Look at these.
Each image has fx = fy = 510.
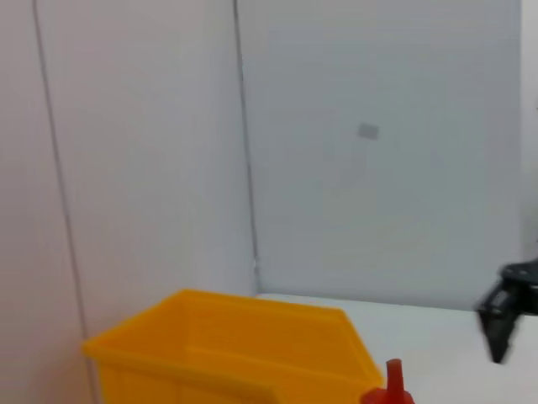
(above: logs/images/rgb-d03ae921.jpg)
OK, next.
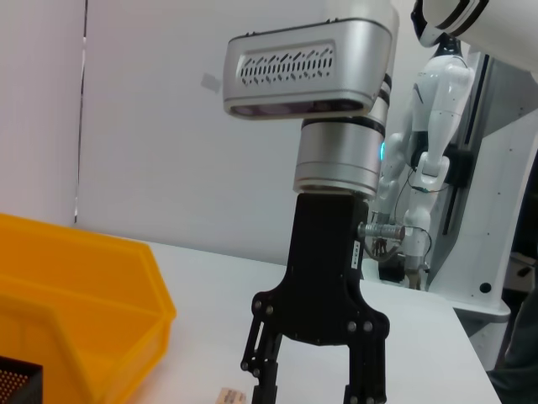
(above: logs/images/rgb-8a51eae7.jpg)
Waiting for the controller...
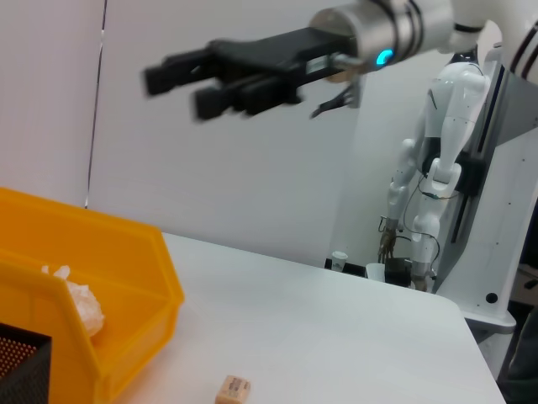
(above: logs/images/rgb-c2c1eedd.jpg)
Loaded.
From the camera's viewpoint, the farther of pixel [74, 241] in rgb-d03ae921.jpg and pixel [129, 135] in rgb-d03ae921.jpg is pixel [129, 135] in rgb-d03ae921.jpg.
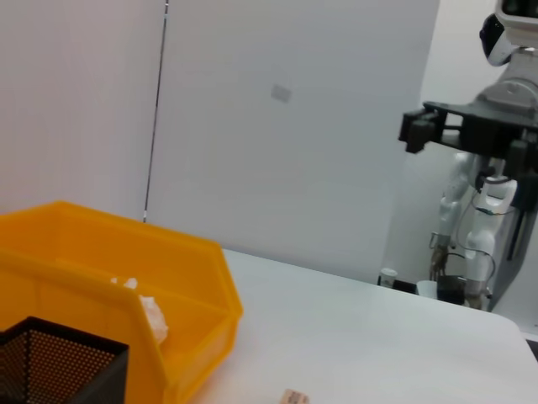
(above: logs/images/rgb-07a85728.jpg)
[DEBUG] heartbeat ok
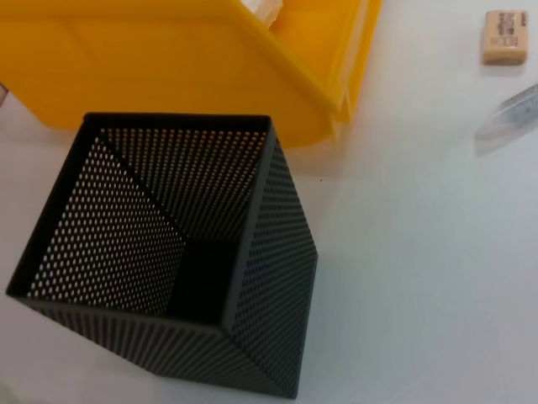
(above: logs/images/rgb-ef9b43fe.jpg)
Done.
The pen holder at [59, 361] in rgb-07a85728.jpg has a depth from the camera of 32 centimeters.
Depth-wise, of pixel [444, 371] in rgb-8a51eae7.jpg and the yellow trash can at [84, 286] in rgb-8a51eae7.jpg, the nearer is the yellow trash can at [84, 286] in rgb-8a51eae7.jpg.
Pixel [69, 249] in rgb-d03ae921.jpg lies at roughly 54 centimeters from the camera.
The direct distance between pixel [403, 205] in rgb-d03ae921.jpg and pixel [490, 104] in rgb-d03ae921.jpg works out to 18 centimeters.
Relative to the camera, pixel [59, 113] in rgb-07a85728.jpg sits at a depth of 60 centimeters.
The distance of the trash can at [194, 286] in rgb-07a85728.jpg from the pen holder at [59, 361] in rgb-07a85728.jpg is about 18 centimeters.
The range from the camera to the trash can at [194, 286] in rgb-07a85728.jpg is 49 centimeters.
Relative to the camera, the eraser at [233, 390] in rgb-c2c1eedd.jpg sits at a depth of 43 centimeters.
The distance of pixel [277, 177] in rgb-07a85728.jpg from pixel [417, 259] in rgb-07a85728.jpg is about 201 centimeters.
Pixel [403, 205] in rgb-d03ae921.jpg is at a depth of 76 centimeters.
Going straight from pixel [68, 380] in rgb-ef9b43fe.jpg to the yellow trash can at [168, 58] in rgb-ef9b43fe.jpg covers 16 centimeters.
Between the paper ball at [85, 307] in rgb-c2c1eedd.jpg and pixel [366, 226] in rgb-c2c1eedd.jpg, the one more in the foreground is the paper ball at [85, 307] in rgb-c2c1eedd.jpg.
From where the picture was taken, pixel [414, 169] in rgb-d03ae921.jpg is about 74 centimeters away.
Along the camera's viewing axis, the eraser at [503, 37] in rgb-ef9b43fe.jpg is 29 centimeters out.
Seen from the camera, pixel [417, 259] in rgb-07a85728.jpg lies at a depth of 265 centimeters.
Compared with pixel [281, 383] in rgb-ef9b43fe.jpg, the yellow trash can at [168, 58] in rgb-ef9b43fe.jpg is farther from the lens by 4 centimeters.
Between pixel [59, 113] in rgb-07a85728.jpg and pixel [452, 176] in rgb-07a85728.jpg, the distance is 206 centimeters.
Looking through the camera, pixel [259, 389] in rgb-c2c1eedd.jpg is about 46 centimeters away.
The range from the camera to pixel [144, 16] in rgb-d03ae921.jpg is 66 centimeters.
